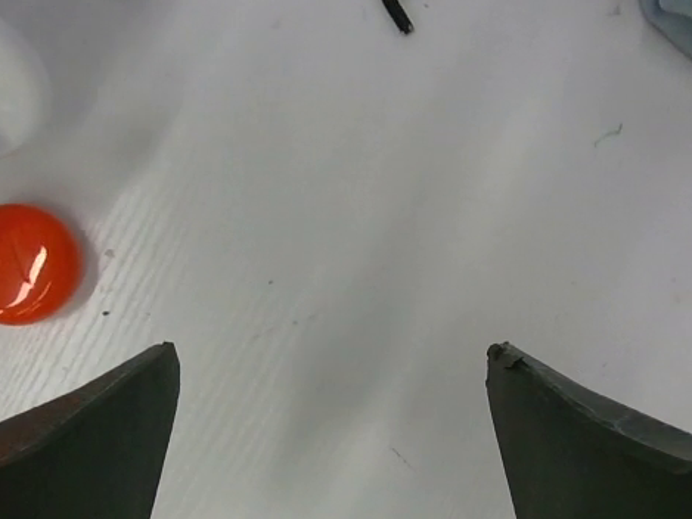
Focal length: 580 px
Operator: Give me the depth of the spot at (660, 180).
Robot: roughly 273 millimetres
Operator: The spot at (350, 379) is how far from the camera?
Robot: roughly 251 millimetres
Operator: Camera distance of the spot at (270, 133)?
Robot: roughly 255 millimetres
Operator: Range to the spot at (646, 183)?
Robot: roughly 272 millimetres
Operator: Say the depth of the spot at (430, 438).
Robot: roughly 253 millimetres
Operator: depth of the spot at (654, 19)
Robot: roughly 270 millimetres
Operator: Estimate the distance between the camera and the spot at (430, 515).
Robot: roughly 250 millimetres
